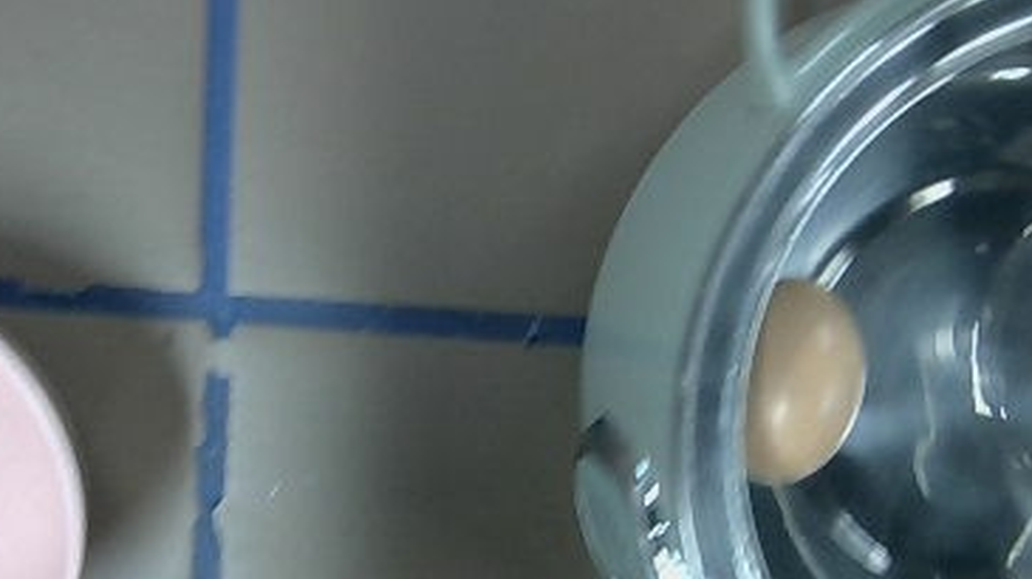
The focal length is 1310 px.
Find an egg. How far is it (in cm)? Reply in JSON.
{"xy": [810, 368], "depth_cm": 36.8}
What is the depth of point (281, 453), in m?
0.456
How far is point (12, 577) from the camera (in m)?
0.437
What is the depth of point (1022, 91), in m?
0.395
